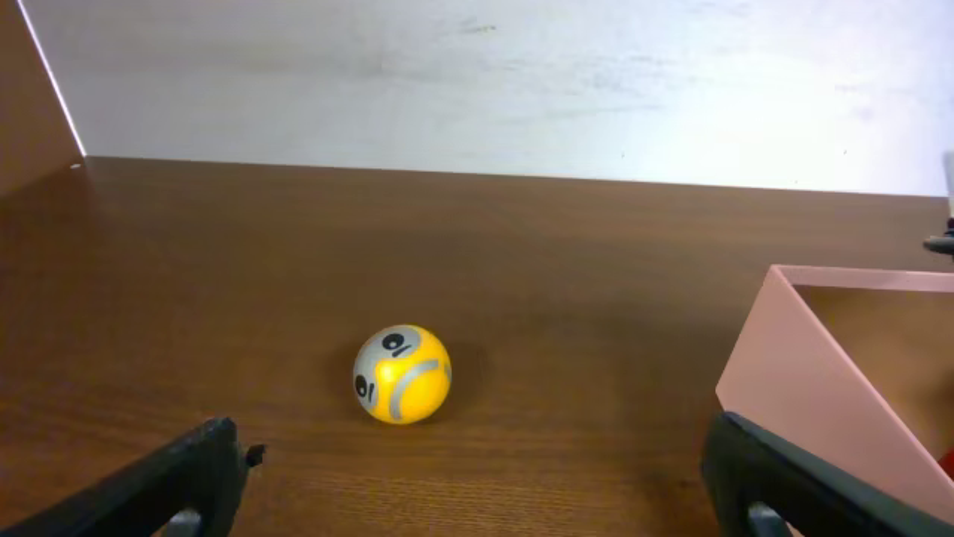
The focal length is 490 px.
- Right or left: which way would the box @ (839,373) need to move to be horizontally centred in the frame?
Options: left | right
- left
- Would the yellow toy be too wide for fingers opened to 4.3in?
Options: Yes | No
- No
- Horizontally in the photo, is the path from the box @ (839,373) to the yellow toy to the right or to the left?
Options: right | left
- left
